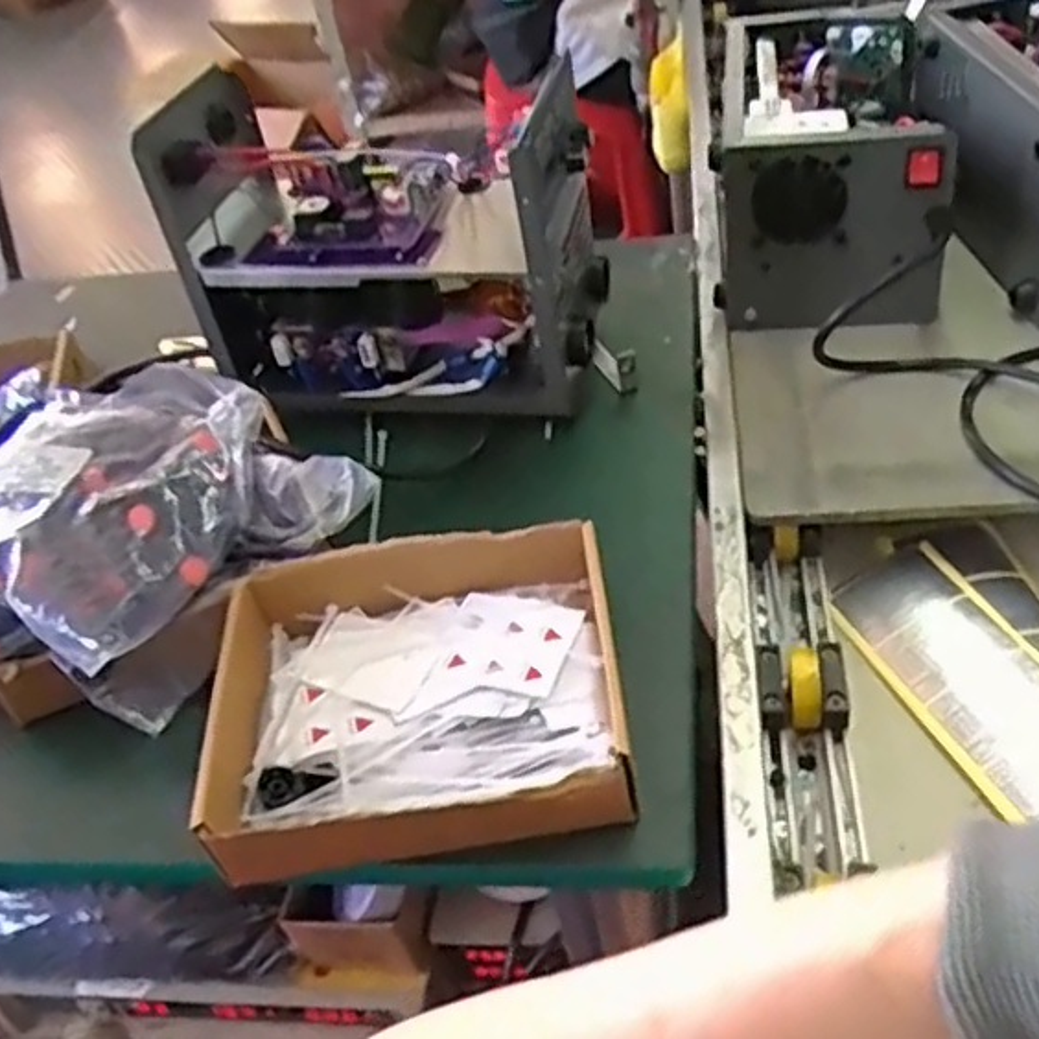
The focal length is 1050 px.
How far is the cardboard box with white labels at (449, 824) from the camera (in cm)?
57.5
